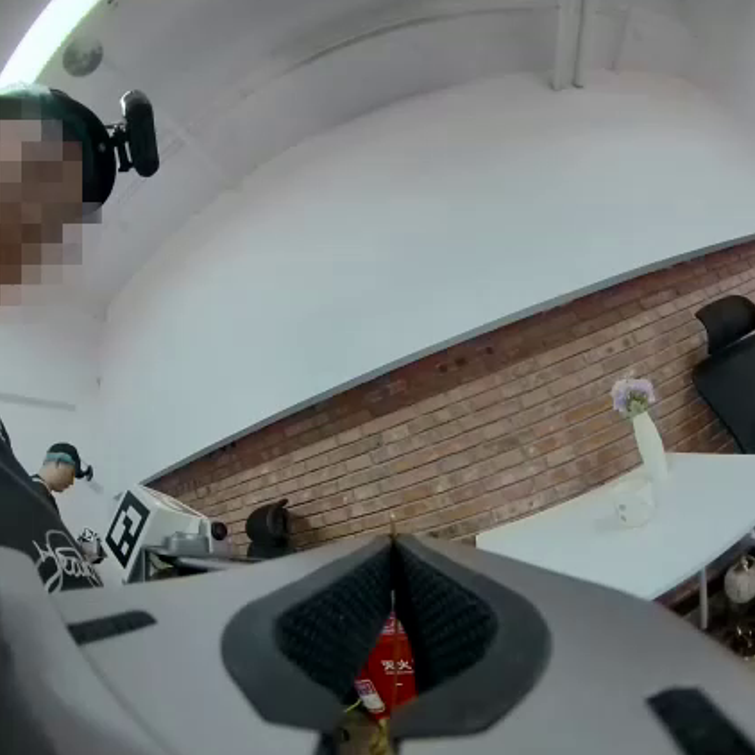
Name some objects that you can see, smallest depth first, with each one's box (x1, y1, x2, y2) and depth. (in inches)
1. purple flower: [612, 378, 657, 417], 25.4 in
2. black office chair: [245, 499, 293, 558], 36.7 in

